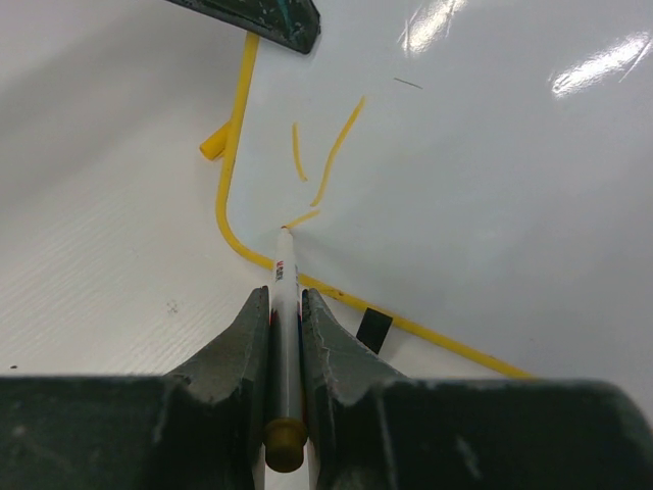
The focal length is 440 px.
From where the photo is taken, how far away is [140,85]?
29.6 centimetres

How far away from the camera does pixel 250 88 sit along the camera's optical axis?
0.641ft

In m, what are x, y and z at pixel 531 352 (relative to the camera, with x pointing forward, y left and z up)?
(0.206, -0.092, -0.049)

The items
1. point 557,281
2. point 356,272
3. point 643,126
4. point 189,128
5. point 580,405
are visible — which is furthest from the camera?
point 189,128

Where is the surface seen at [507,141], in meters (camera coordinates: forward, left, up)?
(0.173, -0.068, 0.039)

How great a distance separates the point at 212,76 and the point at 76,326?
0.189m

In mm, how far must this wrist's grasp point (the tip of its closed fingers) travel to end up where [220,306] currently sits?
101

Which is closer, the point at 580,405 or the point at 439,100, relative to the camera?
the point at 580,405

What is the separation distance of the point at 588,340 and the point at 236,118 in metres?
0.183

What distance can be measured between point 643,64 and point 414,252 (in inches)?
4.05

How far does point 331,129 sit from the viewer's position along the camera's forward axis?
0.628 ft

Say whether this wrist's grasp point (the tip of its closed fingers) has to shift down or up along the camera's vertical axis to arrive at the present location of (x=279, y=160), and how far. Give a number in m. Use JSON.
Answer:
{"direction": "up", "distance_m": 0.057}

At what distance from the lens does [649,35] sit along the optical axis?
14.9 cm

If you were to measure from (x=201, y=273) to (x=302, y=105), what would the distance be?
0.111 metres

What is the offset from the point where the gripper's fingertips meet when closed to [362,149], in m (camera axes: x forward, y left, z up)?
(0.042, -0.029, 0.058)

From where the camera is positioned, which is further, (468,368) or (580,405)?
(468,368)

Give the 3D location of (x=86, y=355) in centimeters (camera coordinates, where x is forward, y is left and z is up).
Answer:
(22.0, 12.6, -5.8)

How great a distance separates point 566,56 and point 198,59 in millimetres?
241

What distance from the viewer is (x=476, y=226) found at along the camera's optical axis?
0.190 m

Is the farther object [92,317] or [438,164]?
[92,317]

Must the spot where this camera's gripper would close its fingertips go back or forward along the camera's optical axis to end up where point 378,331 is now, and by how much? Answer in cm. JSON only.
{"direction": "forward", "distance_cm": 6.5}

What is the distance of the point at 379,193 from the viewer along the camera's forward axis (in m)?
0.197

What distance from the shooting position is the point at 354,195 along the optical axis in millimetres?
201

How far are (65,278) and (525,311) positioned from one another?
0.236 m

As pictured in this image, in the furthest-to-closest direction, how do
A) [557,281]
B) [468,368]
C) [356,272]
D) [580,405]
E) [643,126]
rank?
[468,368] > [356,272] > [557,281] > [643,126] > [580,405]

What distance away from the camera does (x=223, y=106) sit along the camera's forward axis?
29.4 centimetres

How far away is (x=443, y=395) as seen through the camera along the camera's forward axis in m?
0.034
